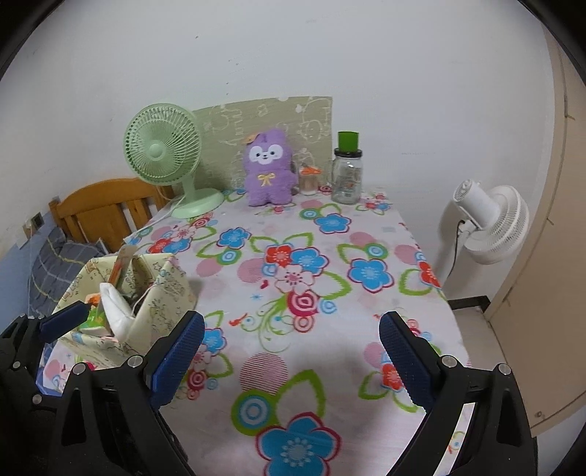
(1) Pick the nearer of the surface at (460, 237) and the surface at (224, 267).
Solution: surface at (224, 267)
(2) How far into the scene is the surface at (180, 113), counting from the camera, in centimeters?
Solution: 39.1
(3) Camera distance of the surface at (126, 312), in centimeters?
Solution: 20.0
